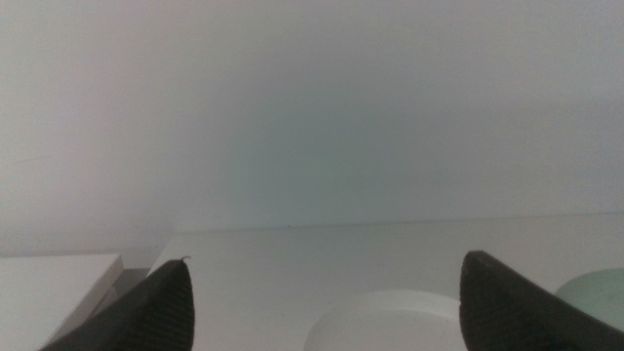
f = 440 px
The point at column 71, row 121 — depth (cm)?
62.1 cm.
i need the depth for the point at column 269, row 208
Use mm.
671 mm.
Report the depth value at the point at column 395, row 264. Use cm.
56.2 cm.
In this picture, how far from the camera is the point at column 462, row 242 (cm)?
61.3 cm.
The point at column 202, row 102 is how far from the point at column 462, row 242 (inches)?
16.1 in.
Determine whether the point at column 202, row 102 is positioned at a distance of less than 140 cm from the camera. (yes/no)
Yes.
